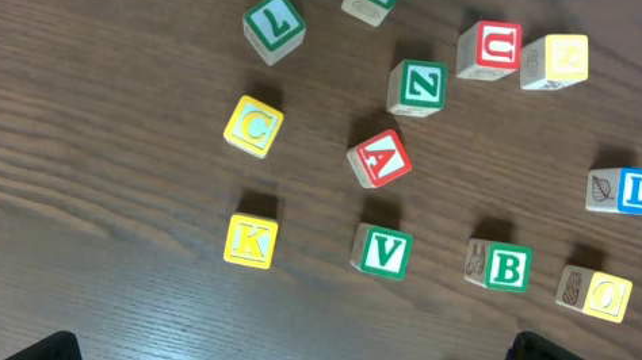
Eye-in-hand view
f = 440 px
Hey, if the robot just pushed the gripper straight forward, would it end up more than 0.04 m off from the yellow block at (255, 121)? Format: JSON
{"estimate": false}

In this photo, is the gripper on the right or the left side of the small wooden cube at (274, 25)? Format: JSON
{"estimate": "right"}

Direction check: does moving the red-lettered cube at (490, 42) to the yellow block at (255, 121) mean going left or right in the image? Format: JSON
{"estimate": "left"}

